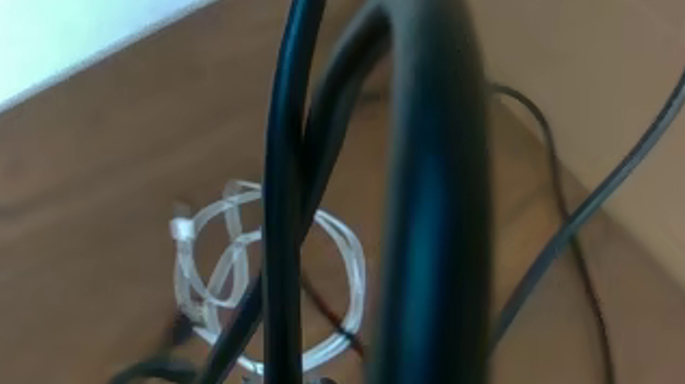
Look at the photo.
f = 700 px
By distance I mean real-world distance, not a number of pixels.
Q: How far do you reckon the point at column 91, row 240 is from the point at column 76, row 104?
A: 0.124 m
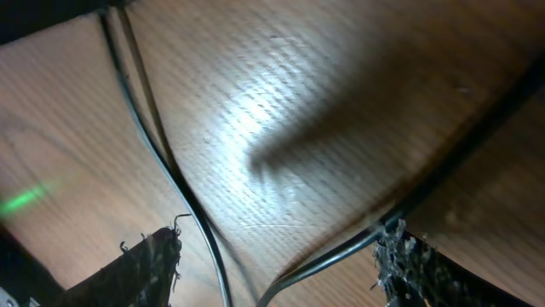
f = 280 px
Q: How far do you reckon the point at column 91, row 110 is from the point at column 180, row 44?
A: 0.072 m
